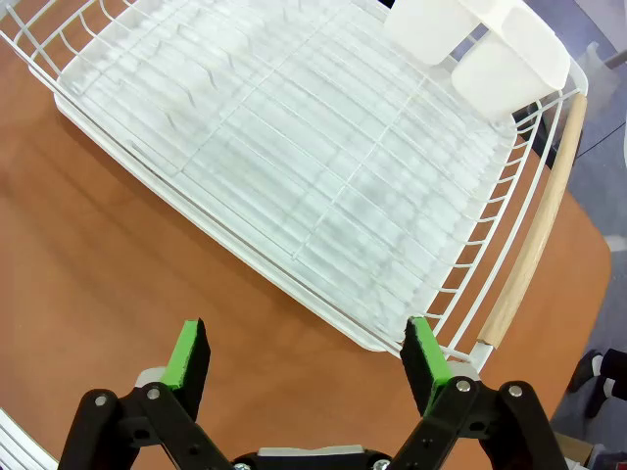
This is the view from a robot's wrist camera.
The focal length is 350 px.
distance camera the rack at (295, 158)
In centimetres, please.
30.6 cm

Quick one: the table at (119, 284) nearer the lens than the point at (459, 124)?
yes

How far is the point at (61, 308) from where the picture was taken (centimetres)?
25.5 cm

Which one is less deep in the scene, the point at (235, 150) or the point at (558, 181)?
the point at (558, 181)

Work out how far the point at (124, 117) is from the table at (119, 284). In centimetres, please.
15.1 cm

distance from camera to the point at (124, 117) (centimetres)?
28.0 cm

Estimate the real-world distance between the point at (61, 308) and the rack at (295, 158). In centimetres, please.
25.2 cm

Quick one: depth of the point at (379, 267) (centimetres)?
30.8 cm

